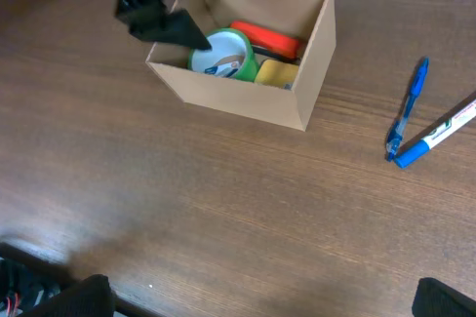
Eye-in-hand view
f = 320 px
Prompt: If the end effector wanted to touch the tape roll near [229, 42], how should it shift along each of its own axes? A rough figure will do.
Response: 5 cm left, 6 cm up and 40 cm forward

